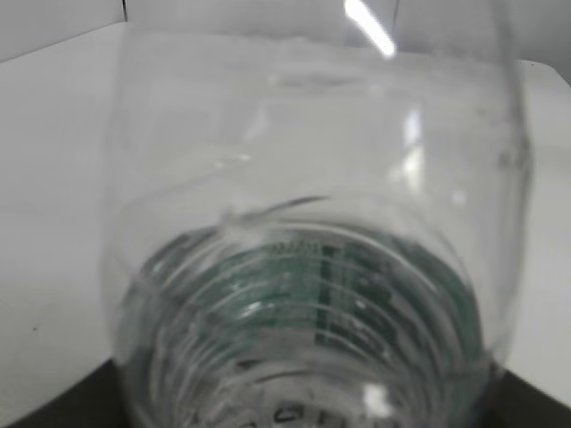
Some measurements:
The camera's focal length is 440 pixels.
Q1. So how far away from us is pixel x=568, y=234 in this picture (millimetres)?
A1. About 235 mm from the camera.

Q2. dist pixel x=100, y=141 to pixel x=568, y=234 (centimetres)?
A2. Straight line: 29.2 cm.

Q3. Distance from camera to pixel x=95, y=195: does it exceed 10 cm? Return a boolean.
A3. true

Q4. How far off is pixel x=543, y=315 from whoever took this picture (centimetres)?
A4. Around 18.7 cm.

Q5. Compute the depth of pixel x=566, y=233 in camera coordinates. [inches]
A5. Pixel x=566, y=233 sits about 9.3 in away.

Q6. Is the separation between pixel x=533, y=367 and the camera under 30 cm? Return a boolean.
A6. true

